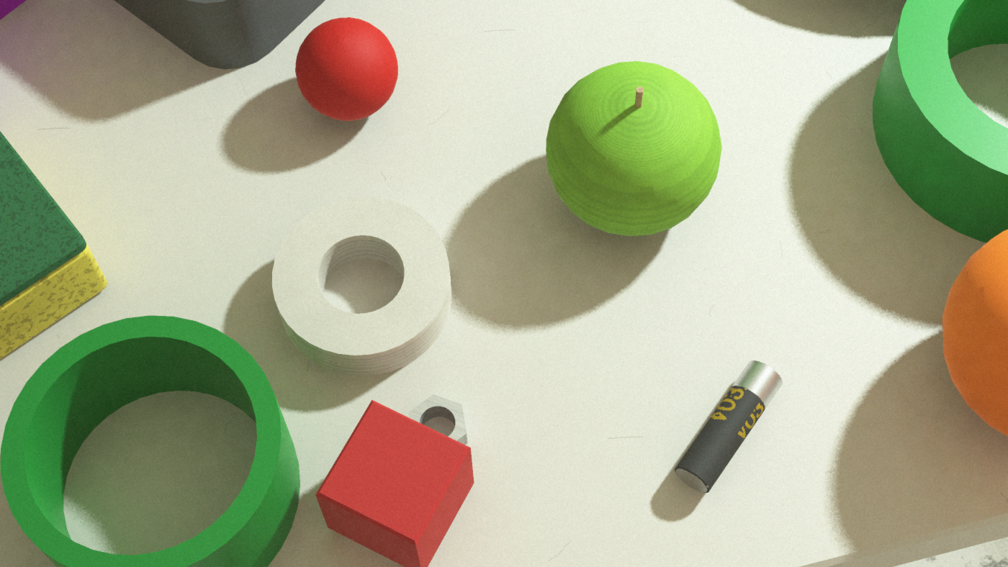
Question: What is the depth value of the battery at (729, 426)?
a. 375 millimetres
b. 552 millimetres
Answer: b.

Question: The battery at (729, 426) from the ball at (346, 69), distance?
a. 195 millimetres
b. 99 millimetres
Answer: a.

Question: Guess how far the ball at (346, 69) is from the lens.
a. 595 millimetres
b. 287 millimetres
Answer: a.

Question: how far between the cube at (396, 486) and the surface at (152, 370)
a. 322 millimetres
b. 183 millimetres
c. 104 millimetres
d. 569 millimetres
Answer: c.

Question: Is the surface at (304, 6) less than 2000 millimetres out from the lens?
a. No
b. Yes
Answer: b.

Question: What's the depth to the surface at (353, 139)?
a. 623 millimetres
b. 1004 millimetres
c. 240 millimetres
d. 387 millimetres
Answer: a.

Question: how far away is the cube at (396, 486) from the camera in this shot
a. 520 millimetres
b. 1184 millimetres
c. 784 millimetres
d. 1787 millimetres
Answer: a.

